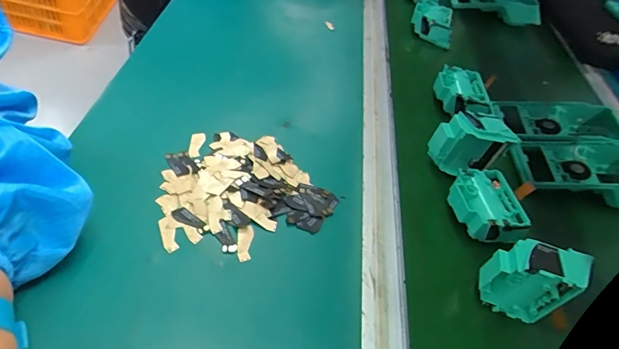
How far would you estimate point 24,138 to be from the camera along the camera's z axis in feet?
0.920

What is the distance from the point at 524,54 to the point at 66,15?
60.60 inches

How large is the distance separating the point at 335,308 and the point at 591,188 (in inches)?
15.31

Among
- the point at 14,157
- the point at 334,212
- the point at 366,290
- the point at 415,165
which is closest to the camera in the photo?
the point at 14,157

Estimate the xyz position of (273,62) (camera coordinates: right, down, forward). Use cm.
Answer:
(-6.0, -18.7, 69.0)

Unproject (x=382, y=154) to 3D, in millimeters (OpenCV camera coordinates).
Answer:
(89, -25, 499)

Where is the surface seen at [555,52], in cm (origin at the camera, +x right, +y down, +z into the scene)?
(52.2, -25.7, 87.5)

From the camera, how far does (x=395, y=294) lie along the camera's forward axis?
14.71 inches

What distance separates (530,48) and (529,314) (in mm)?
697

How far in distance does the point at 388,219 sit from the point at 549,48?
27.37 inches

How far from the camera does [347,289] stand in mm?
365

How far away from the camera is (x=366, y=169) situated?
0.473m

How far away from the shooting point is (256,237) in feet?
1.238

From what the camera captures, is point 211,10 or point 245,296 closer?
point 245,296

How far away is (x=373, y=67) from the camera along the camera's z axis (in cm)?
62.1

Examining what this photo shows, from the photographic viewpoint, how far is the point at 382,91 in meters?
0.594

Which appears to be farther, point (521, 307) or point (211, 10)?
point (211, 10)

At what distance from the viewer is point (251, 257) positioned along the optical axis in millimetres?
365

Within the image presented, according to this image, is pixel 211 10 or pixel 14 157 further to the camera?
pixel 211 10

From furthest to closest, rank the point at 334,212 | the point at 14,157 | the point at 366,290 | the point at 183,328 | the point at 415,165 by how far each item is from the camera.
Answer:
the point at 415,165, the point at 334,212, the point at 366,290, the point at 183,328, the point at 14,157

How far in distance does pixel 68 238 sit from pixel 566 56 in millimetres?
967

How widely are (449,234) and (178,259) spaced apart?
283 millimetres

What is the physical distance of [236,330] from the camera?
325 millimetres
